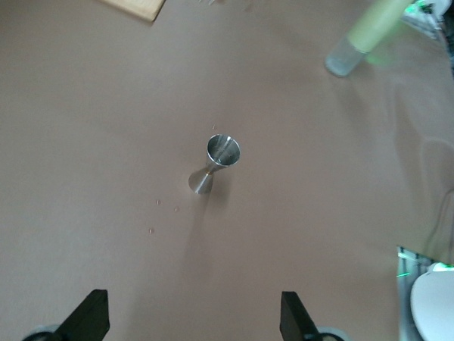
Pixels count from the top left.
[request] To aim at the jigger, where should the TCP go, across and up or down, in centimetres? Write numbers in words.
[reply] right by one centimetre, up by seven centimetres
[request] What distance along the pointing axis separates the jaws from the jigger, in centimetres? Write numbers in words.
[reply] twenty-nine centimetres
